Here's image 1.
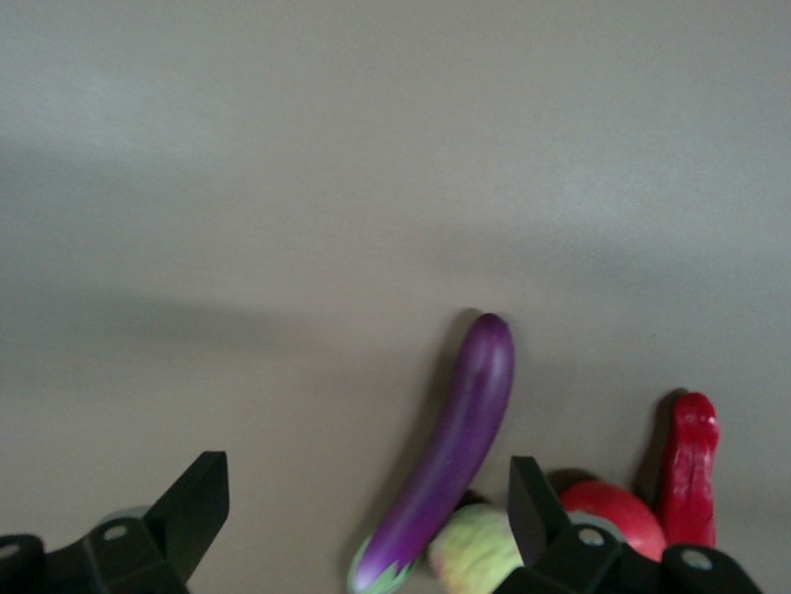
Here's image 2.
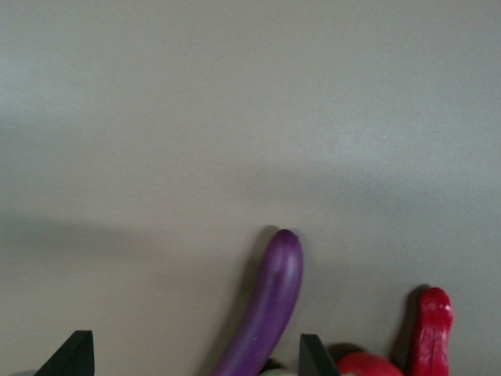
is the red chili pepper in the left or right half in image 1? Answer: Right
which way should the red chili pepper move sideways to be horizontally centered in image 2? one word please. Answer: Left
